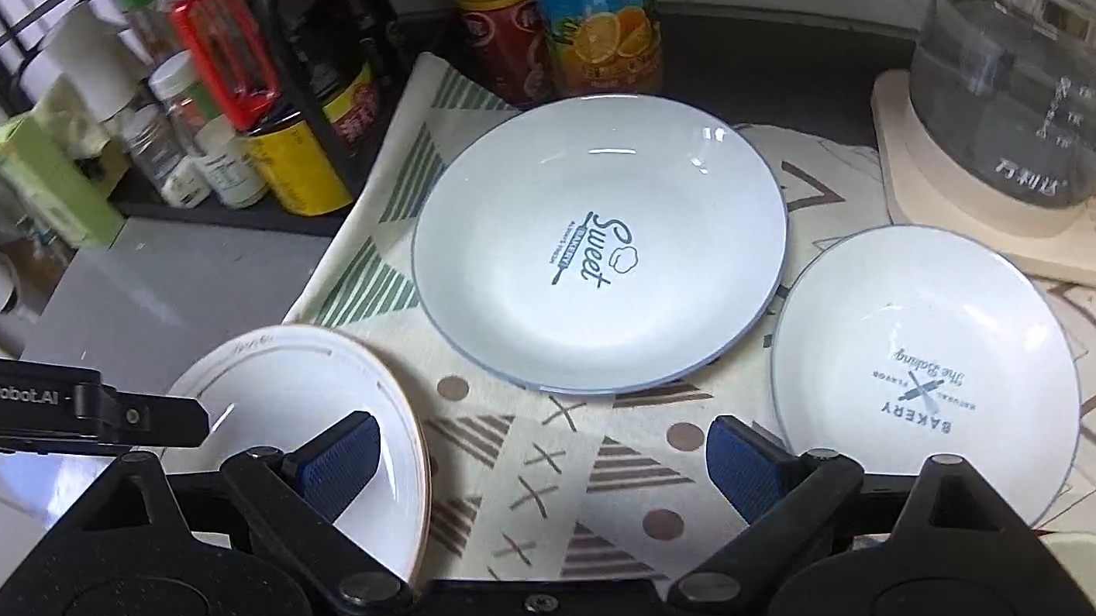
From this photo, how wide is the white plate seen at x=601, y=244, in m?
around 0.198 m
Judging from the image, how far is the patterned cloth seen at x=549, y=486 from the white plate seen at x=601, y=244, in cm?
around 14.3 cm
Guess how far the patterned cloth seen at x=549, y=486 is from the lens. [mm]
around 258 mm
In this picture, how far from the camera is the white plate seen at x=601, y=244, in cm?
around 33.4 cm
